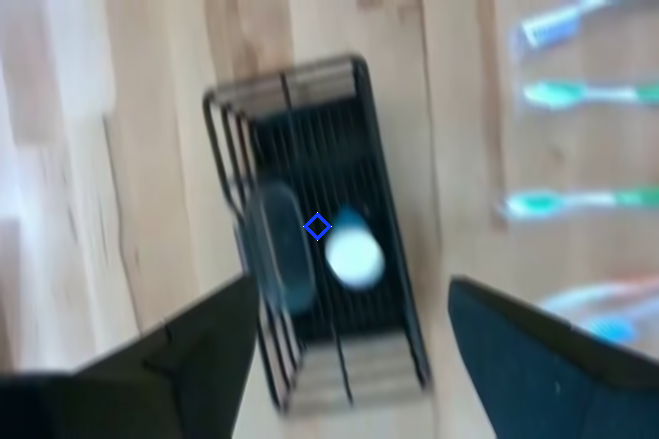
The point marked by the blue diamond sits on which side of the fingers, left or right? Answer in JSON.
{"value": "left"}
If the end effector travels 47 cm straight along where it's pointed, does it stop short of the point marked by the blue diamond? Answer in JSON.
{"value": false}
